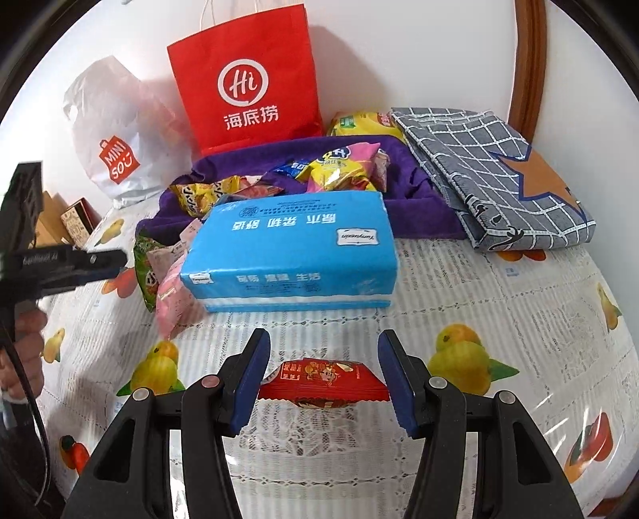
If the image were mirrored left-to-right, which side would the grey checked pouch be on relative to the blue tissue pack, right or left?
Left.

Turned upside down by a half turn, would the image show the grey checked pouch in its left half?
Yes.

Using a camera frame where z increases straight out from the lens, is the z value of the grey checked pouch smaller than that of the red snack packet at pixel (x=309, y=383)?
No.

Of the statements the grey checked pouch is nearer or the blue tissue pack is nearer, regarding closeness to the lens, which one holds?
The blue tissue pack is nearer.

